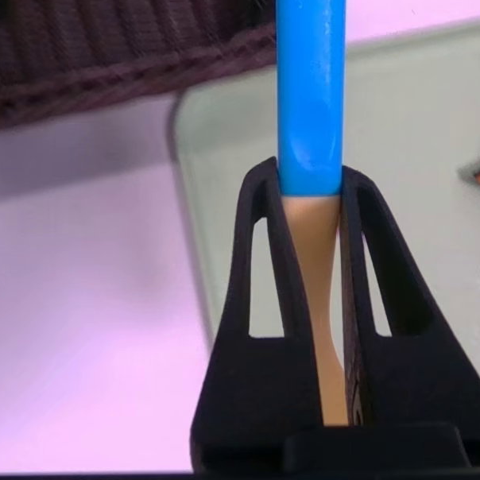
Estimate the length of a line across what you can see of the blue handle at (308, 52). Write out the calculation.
True size ≈ 1.3 cm
Edges: (277, 52), (344, 52)
Size in pixels = 344 - 277 = 67 px
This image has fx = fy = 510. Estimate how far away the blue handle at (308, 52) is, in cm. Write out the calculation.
Distance = focal length × true size / size in pixels = 510 × 1.3 / 67 = 9.9 cm
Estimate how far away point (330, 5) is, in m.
0.099
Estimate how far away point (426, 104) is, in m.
0.301
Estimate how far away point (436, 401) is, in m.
0.067
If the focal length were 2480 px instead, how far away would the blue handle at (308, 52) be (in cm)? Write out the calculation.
Distance = focal length × true size / size in pixels = 2480 × 1.3 / 67 = 48.1 cm
